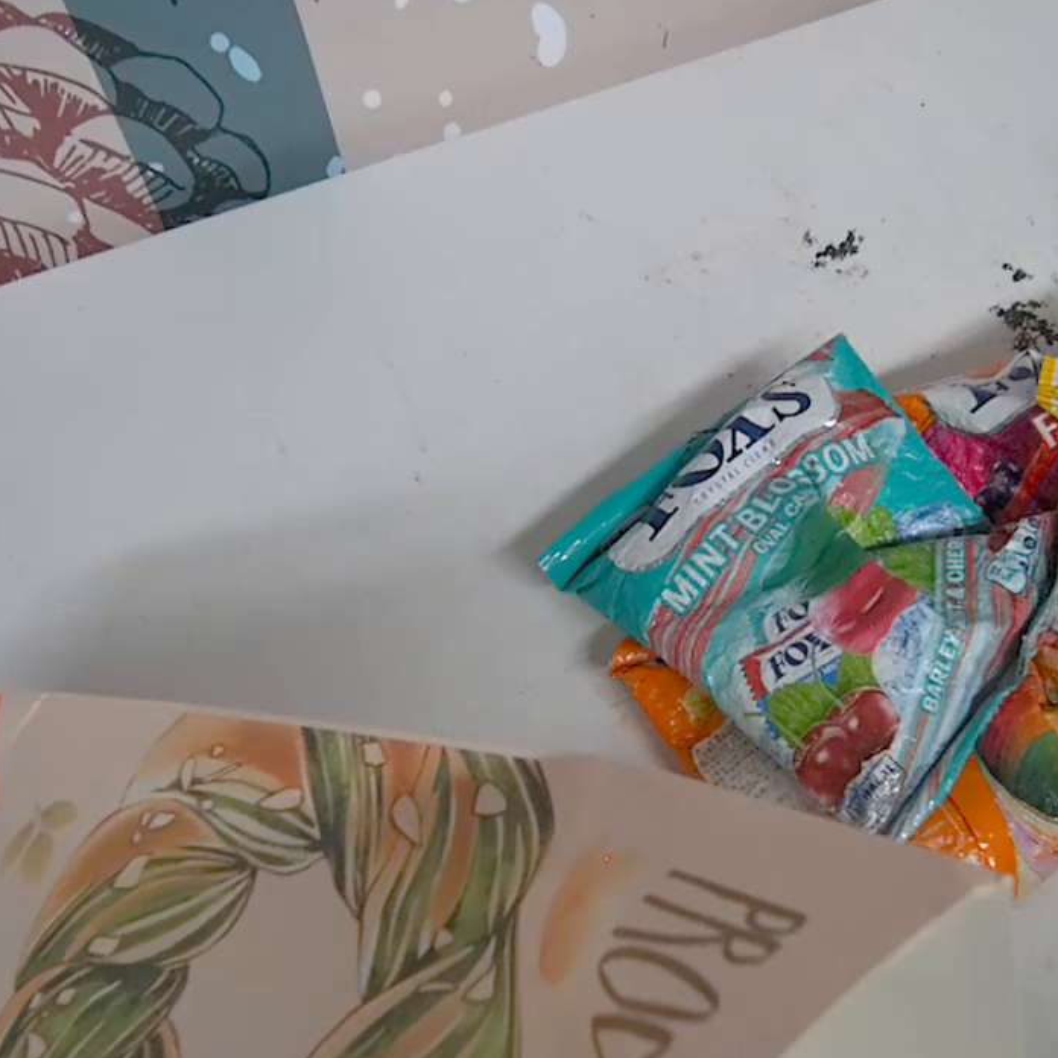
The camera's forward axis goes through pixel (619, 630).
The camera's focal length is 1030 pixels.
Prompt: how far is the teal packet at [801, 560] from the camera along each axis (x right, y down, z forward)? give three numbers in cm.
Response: (5.7, -1.7, 32.0)

